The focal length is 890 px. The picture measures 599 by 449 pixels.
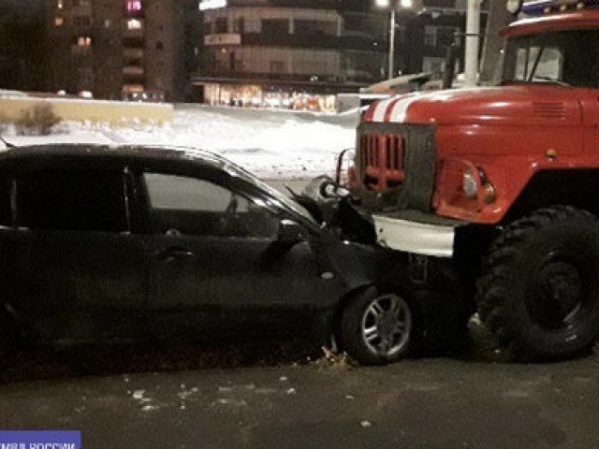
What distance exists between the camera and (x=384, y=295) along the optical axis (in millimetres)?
6072

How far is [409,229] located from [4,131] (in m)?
22.0

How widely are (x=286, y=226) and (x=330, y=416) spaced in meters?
1.28

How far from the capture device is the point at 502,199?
5.94 m

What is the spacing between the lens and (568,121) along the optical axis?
6261 millimetres

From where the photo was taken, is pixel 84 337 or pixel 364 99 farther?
pixel 364 99

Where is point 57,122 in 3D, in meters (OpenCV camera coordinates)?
(-7.32, -3.10, 27.22)

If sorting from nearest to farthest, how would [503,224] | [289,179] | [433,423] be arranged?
[433,423] < [503,224] < [289,179]

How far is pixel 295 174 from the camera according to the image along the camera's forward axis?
18.7 metres

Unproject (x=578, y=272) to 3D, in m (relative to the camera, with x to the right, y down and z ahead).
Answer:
(2.02, 0.35, 6.40)

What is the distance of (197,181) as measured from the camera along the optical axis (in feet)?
19.7

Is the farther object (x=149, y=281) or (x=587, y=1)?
(x=587, y=1)

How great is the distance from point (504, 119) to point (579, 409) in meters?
2.01

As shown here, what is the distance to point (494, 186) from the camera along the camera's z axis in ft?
19.6

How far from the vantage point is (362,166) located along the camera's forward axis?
7.05 metres

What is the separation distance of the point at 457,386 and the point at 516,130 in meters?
1.80

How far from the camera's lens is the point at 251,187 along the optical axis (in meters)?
5.96

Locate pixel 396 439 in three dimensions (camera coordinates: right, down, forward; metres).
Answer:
(0.53, 1.18, 4.88)

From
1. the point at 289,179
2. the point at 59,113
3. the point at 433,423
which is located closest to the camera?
the point at 433,423

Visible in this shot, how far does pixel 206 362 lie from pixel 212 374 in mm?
265

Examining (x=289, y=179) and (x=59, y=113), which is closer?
(x=289, y=179)

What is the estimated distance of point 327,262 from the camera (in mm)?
5938

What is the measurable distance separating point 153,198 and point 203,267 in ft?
1.88
